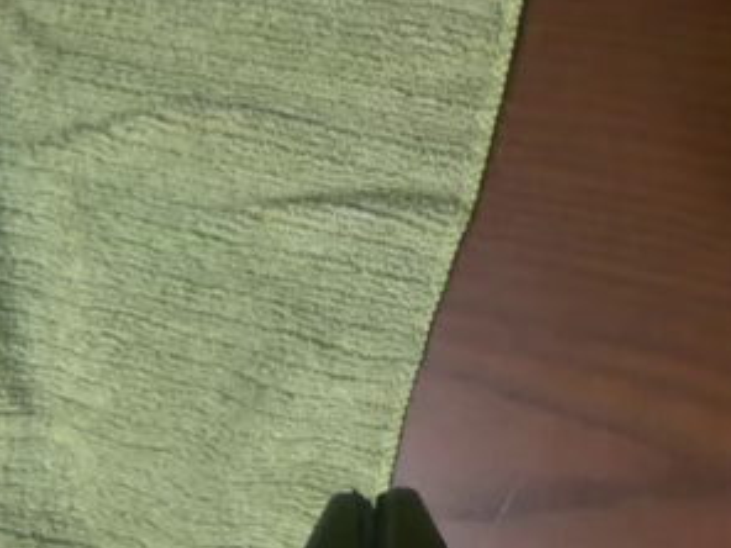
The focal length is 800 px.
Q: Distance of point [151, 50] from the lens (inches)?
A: 8.8 in
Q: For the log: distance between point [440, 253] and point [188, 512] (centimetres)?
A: 10.8 cm
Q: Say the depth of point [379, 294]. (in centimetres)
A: 21.9 cm
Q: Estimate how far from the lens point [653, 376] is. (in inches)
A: 8.2 in
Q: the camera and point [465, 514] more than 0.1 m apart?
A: yes
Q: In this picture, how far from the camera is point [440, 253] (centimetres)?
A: 21.4 cm
